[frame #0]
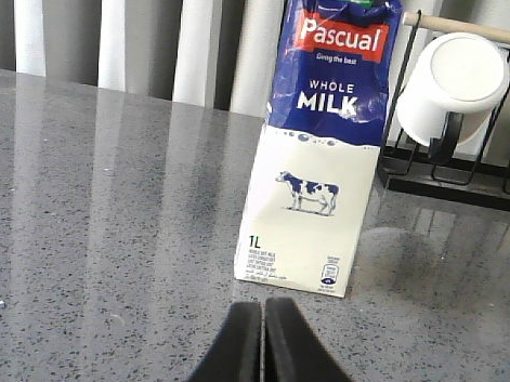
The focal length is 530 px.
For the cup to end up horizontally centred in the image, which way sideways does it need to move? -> left
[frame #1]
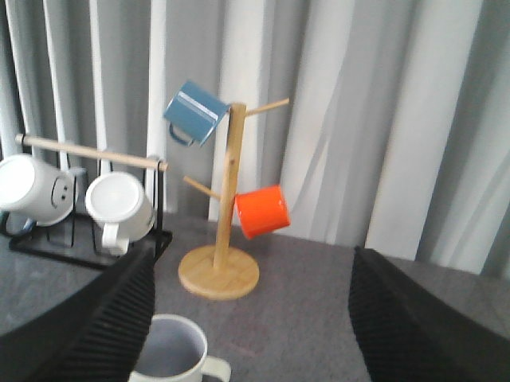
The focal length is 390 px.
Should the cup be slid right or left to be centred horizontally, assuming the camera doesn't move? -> right
